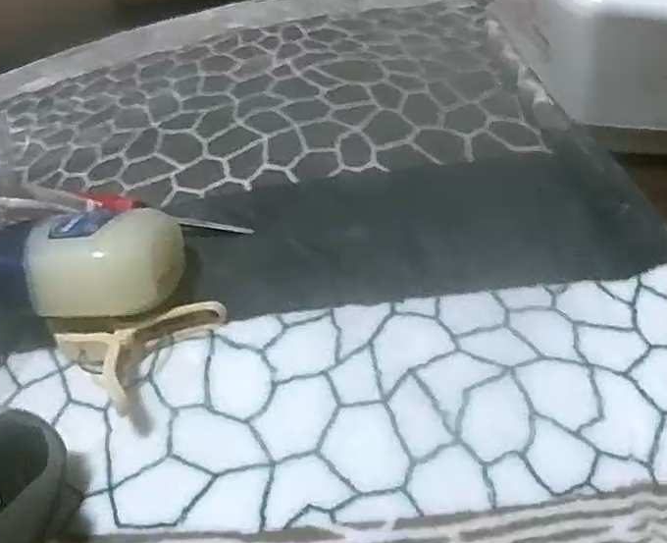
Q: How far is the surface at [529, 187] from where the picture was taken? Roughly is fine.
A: 0.30 m
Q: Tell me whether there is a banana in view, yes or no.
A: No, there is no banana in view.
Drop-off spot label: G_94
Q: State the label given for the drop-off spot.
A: The drop-off spot is labelled G_94.
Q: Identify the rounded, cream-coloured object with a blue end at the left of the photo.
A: It looks like a jar or bottle with a blue lid, lying on its side.
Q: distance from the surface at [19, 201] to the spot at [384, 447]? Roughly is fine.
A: 0.20 m
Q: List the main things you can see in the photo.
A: Jar or bottle, beige strap-like item, thin red-and-metal tool, patterned surface, white object
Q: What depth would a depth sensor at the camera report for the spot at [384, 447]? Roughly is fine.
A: 0.21 m
